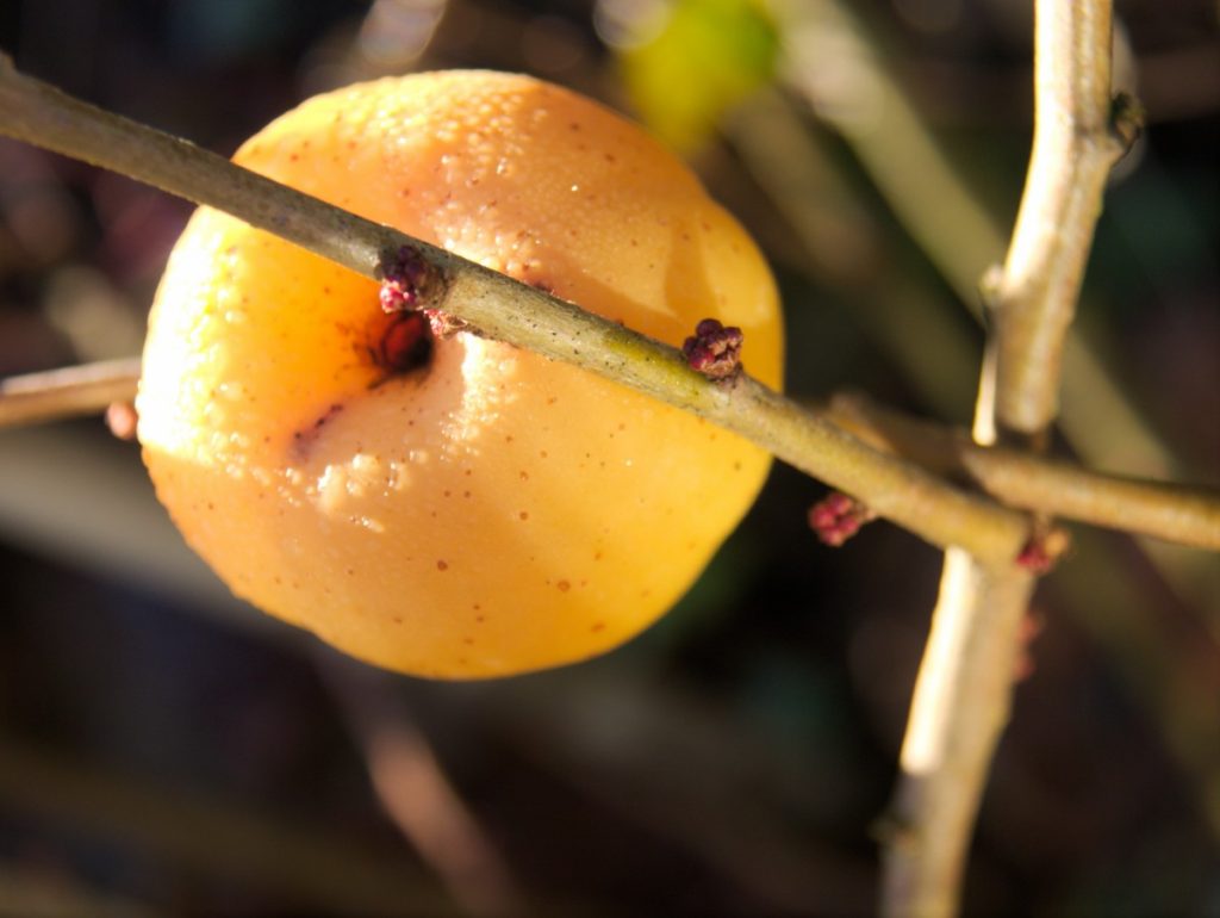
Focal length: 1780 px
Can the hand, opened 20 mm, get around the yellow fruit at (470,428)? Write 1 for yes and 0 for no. 0
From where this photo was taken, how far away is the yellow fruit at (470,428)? It's 11.6 cm away.
